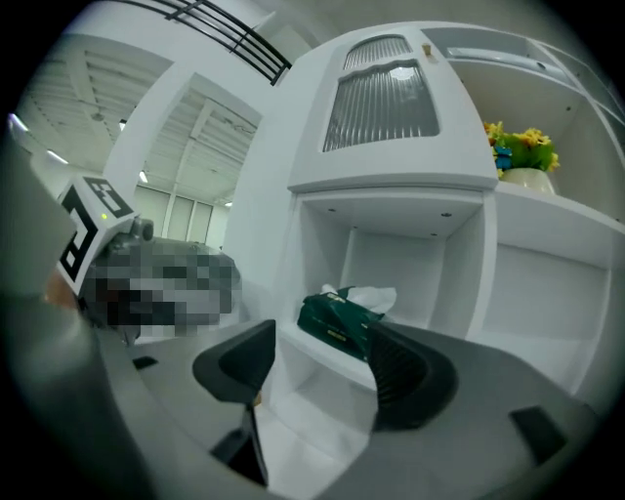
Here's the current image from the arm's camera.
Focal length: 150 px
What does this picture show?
A wide-angle view past dark gripper jaws shows a white cabinet holding a green tissue pack, with a pot of colourful flowers on a shelf to the right and a black-and-white marker block on the left.

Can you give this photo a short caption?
A gripper reaches toward a green pack of tissues in a white cabinet.

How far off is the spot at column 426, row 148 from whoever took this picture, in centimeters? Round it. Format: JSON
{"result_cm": 13}

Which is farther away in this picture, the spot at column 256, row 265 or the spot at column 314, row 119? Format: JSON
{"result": "spot at column 256, row 265"}

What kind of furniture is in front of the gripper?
A white cabinet with open shelves

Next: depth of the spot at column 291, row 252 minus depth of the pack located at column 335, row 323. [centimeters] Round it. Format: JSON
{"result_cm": 4}

